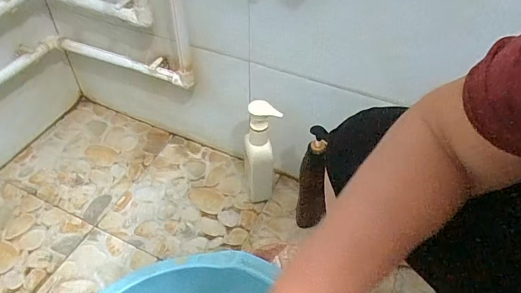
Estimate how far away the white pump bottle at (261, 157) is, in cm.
78.6
